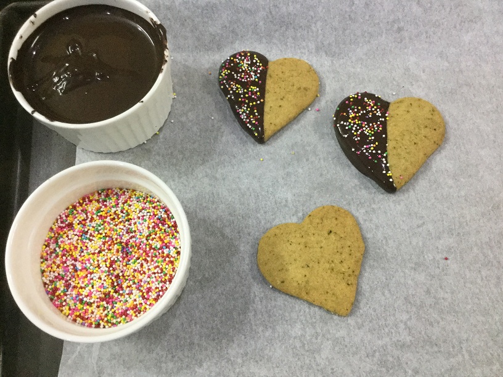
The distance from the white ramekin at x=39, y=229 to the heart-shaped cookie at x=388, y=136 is 19 cm.
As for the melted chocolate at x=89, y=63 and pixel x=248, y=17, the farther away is pixel x=248, y=17.
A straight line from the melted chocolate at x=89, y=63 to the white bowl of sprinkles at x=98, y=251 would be 9 cm long.
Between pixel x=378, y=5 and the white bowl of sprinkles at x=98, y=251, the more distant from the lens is pixel x=378, y=5.
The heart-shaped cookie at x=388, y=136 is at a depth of 34 cm.
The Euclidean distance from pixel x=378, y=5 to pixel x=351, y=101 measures 6 cm.
